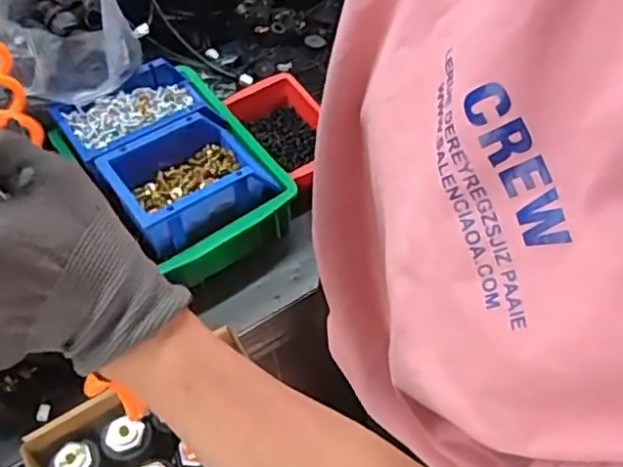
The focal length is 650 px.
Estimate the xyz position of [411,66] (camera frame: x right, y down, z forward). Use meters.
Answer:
(0.043, -0.072, 0.282)

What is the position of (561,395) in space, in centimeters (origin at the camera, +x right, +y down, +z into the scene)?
(8.9, 5.7, 23.1)

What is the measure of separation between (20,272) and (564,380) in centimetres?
20.8

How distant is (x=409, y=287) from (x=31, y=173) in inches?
6.86

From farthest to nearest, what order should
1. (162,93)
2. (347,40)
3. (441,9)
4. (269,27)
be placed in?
(269,27) > (162,93) > (347,40) > (441,9)

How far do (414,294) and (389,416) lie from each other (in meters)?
0.137

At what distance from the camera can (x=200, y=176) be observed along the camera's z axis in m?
0.676

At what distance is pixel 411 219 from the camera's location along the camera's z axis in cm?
29.4

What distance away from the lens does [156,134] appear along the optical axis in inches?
25.97

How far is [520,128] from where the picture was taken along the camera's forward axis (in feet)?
0.768

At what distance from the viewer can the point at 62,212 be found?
10.54 inches

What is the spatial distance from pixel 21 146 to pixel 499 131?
0.196 metres

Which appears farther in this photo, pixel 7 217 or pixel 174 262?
pixel 174 262

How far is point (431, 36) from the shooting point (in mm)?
270

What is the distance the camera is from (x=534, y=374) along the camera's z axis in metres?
0.237

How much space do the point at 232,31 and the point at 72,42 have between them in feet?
0.898

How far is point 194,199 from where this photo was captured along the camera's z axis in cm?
60.5

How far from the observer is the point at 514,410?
251 mm

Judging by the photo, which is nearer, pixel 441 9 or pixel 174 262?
pixel 441 9

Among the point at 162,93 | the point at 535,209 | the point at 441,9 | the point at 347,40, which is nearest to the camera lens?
the point at 535,209

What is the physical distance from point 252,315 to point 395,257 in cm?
37.2

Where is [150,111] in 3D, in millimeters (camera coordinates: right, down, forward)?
(-174, -131, 701)
